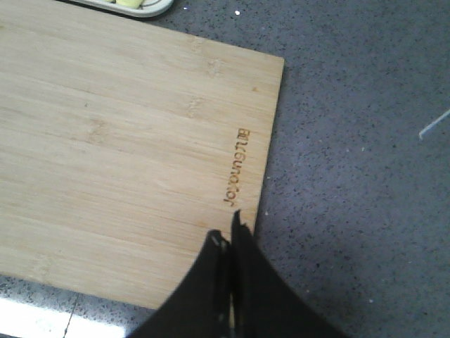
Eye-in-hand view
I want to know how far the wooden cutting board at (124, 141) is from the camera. I'd say 0.284 m.
